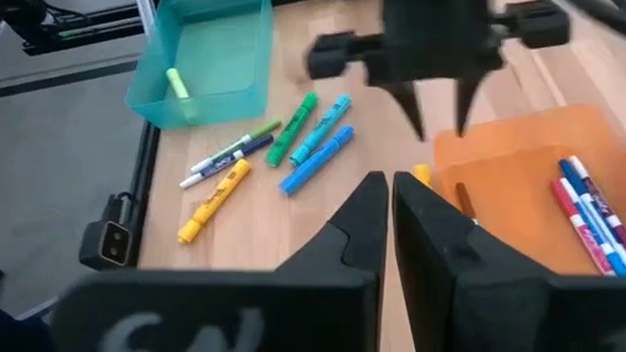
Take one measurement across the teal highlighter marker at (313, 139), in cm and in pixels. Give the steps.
Physical size: about 12.6 cm
Opposite edges: (292, 165), (349, 96)
Size in the image = sqrt((349 - 292)^2 + (165 - 96)^2) = 89 px
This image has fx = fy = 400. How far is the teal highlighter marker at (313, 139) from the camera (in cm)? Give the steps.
Depth = focal length * physical size / size in the image = 400 * 12.6 / 89 = 56.6 cm
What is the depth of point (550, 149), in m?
0.485
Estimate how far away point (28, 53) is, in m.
0.757
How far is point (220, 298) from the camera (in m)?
0.034
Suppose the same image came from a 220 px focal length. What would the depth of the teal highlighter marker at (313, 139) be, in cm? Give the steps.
Depth = focal length * physical size / size in the image = 220 * 12.6 / 89 = 31.1 cm
